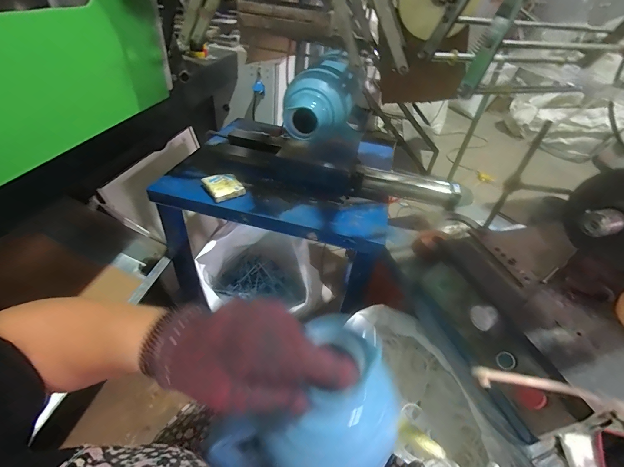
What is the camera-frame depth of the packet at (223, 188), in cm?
83.5
